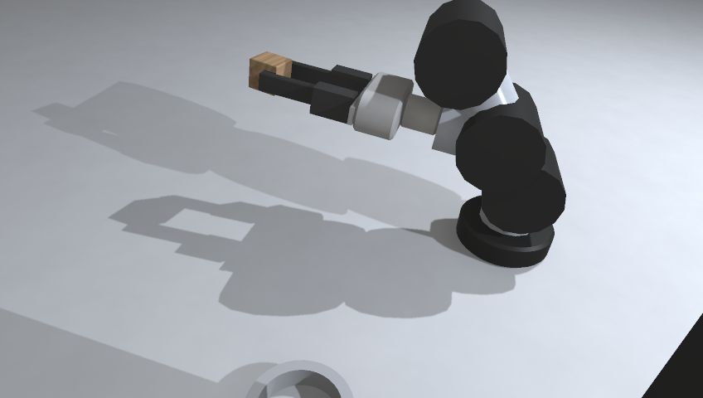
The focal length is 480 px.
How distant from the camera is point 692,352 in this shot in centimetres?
26.1

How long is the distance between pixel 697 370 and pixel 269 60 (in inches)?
20.03

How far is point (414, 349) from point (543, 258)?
0.779 feet

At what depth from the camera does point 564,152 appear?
2.927 ft

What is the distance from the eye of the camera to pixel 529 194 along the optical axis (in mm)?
560

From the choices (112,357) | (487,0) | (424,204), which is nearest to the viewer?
(112,357)

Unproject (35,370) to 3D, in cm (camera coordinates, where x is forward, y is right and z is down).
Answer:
(45.3, -30.1, 16.3)

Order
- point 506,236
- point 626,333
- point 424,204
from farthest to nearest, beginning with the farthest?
point 424,204 > point 506,236 > point 626,333

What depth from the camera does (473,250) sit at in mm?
626

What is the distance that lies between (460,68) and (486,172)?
120 mm

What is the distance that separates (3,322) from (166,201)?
24.7 cm

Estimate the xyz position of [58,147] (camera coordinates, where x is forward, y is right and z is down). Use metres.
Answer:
(0.785, -0.484, -0.086)

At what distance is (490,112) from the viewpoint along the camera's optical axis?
20.06 inches

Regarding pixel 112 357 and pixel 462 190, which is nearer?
pixel 112 357

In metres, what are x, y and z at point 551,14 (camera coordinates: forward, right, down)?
(1.805, 0.760, -0.700)

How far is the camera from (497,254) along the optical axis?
60.5 cm

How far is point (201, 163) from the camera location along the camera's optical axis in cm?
77.3

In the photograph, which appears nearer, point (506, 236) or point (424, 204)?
point (506, 236)

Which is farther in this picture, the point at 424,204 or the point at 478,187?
the point at 424,204

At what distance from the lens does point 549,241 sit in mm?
614

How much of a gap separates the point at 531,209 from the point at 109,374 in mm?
487

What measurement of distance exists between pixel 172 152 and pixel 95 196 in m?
0.152

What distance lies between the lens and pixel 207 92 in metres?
1.005
